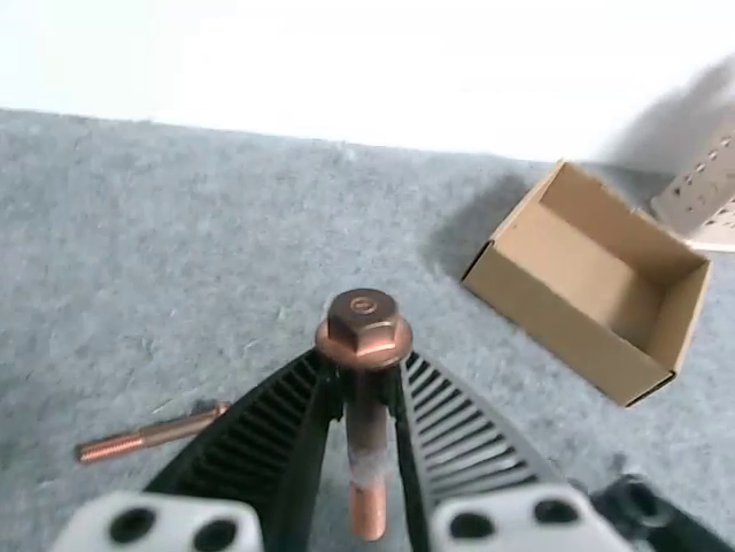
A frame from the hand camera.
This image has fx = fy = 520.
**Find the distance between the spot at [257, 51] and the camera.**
39.0 cm

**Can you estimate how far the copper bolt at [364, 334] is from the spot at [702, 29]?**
50.4 cm

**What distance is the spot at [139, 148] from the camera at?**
39.2 cm

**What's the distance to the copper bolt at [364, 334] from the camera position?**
11.4 cm

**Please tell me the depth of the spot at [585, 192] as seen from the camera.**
47.1 cm

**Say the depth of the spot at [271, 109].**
43.1 cm

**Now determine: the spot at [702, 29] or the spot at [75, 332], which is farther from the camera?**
The spot at [702, 29]

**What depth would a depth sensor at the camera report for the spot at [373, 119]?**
46.0 cm

